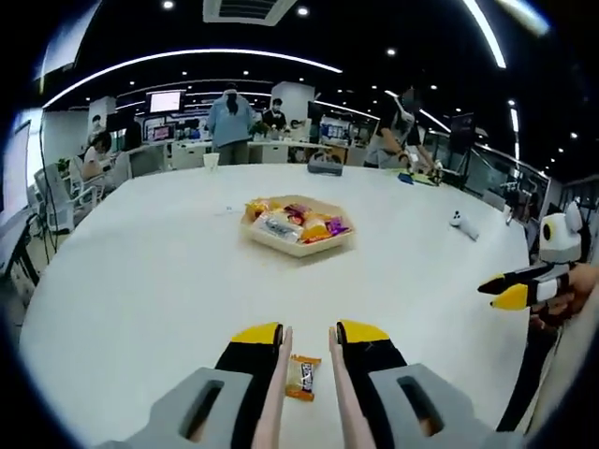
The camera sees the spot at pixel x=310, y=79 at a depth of 173.5 in.
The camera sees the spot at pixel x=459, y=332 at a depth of 6.8 in.
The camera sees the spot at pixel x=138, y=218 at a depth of 13.6 in.
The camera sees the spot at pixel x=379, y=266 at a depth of 11.8 in.
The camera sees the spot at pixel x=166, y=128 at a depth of 76.5 in.
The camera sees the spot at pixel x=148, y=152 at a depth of 50.9 in.
